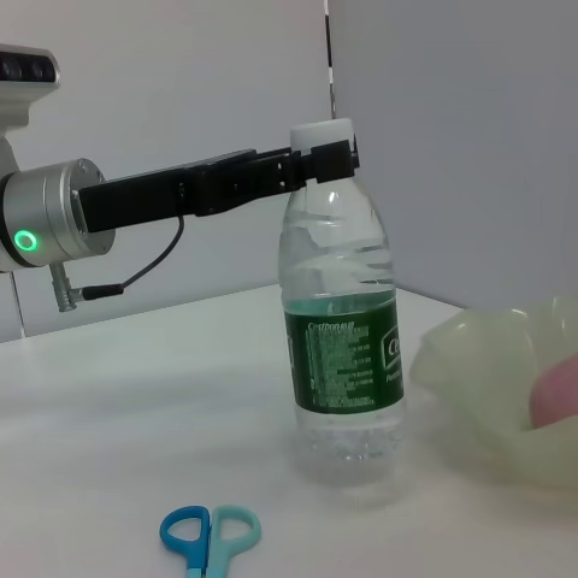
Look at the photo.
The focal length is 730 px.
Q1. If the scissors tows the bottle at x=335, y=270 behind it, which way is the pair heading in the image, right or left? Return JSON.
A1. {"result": "left"}

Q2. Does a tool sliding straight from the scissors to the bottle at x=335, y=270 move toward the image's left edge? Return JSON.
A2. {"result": "no"}

